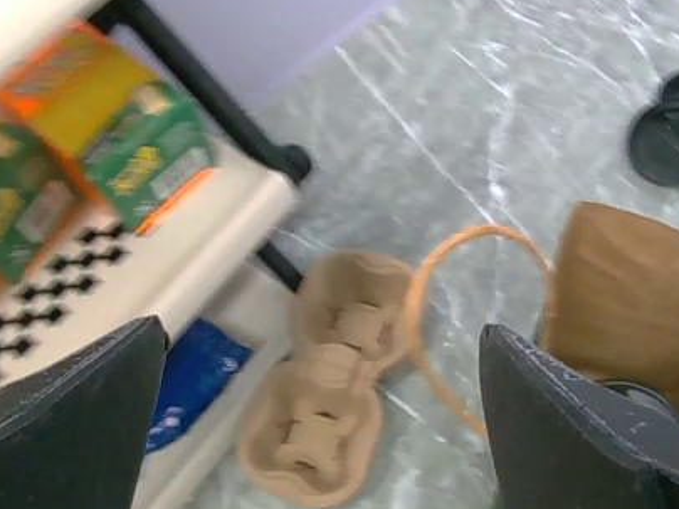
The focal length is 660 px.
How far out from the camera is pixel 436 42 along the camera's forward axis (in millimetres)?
782

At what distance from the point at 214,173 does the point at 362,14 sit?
1.512 ft

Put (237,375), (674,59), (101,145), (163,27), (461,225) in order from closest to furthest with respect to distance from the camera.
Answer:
(101,145), (163,27), (237,375), (461,225), (674,59)

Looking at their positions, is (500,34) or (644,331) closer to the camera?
(644,331)

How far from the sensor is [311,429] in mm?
547

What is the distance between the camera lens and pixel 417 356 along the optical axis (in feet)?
1.713

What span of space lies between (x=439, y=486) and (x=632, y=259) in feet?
0.885

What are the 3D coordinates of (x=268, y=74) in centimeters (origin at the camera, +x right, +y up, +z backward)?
(-8.1, 20.5, -75.3)

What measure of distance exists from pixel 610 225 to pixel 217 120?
0.792 feet

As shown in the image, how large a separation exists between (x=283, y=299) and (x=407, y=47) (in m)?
0.363

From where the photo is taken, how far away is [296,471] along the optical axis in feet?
1.676

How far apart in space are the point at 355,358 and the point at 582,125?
14.71 inches

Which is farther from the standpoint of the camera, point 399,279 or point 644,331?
point 399,279

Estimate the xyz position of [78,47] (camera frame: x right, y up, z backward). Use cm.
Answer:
(-15.6, 12.4, -39.3)

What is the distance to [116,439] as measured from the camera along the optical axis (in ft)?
0.398

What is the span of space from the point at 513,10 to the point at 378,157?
0.273 metres

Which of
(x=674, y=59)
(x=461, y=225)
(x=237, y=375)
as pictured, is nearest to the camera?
(x=237, y=375)

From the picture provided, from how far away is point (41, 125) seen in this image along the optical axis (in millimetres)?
367

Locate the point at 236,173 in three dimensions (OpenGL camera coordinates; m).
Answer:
(-0.066, 0.051, -0.421)

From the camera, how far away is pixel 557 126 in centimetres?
70.5

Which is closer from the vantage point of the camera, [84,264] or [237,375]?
[84,264]

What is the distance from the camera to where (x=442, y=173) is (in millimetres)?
688

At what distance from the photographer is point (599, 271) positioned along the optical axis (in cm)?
37.8
